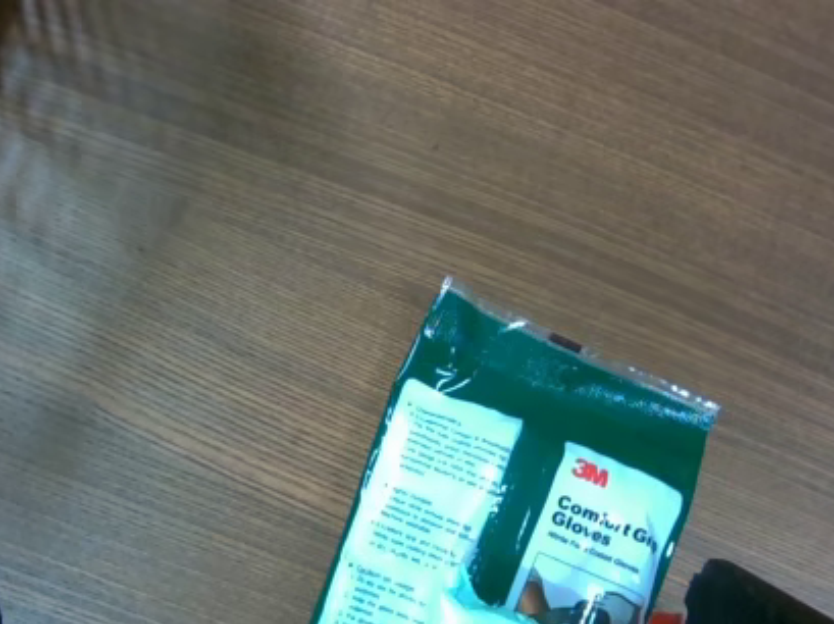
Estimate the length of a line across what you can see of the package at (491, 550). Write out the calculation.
Real span ≈ 12.7 cm
Edge pixels: (356, 503), (651, 607)
Span in the image = √((651 - 356)² + (607 - 503)²) = 313 px
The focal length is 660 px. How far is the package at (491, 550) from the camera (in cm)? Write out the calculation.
Distance from the camera = focal length · real span / span in the image = 660 · 12.7 / 313 = 26.8 cm
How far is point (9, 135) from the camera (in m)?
0.291
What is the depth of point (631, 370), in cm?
29.5
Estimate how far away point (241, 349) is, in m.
0.283
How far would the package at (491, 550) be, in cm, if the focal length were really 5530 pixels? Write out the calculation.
Distance from the camera = focal length · real span / span in the image = 5530 · 12.7 / 313 = 224.4 cm
